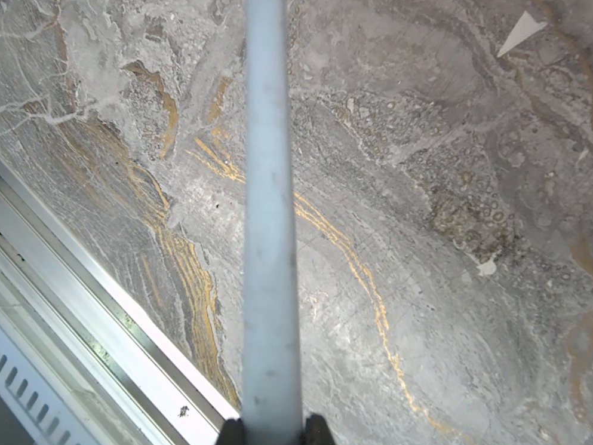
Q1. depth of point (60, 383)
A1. 10.4 in.

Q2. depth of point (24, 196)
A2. 10.0 in.

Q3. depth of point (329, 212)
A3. 8.0 in.

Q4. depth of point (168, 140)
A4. 8.7 in.

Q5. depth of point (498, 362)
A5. 7.5 in.

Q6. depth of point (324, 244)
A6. 8.1 in.

